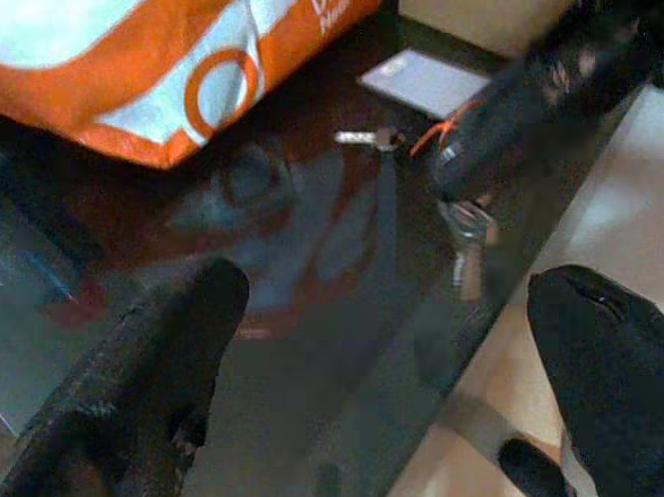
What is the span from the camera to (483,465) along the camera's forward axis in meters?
0.679

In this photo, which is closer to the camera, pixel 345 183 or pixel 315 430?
pixel 315 430

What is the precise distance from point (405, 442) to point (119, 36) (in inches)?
9.75

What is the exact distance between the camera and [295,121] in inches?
12.93

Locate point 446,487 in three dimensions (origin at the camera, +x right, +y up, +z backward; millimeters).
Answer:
(172, -360, -672)

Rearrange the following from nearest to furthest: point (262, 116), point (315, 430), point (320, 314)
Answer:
point (315, 430)
point (320, 314)
point (262, 116)

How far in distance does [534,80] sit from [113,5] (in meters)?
0.209

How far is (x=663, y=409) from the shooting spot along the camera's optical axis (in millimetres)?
61

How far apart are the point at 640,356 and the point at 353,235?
0.207 meters

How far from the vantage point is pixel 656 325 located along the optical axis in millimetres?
68

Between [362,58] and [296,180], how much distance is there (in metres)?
0.132

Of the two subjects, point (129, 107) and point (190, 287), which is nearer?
point (190, 287)

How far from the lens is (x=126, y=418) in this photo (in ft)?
0.195

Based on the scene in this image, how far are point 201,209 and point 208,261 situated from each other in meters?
0.222

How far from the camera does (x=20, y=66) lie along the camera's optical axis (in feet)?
0.774

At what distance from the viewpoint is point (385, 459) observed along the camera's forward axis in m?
0.205

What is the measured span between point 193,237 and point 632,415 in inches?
10.12

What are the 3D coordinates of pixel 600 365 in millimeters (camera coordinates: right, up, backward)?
(45, -20, -74)

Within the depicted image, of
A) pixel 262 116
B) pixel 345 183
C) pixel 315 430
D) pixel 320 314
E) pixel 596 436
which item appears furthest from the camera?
pixel 262 116

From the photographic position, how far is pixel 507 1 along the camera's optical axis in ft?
1.045

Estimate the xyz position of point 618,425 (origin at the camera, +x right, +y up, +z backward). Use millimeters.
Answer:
(44, -28, -69)

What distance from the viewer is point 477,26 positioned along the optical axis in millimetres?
349

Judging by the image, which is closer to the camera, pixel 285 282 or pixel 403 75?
pixel 285 282
